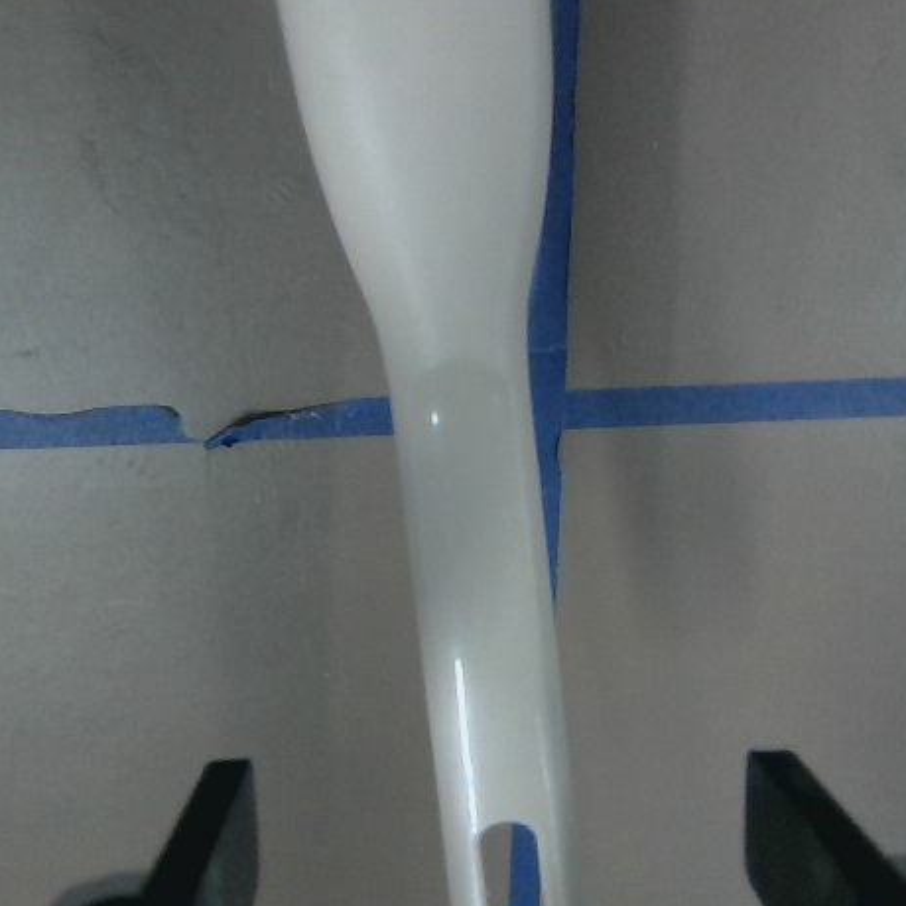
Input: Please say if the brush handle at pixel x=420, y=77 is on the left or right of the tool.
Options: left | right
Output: left
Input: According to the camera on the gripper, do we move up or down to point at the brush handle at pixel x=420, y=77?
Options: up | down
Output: up
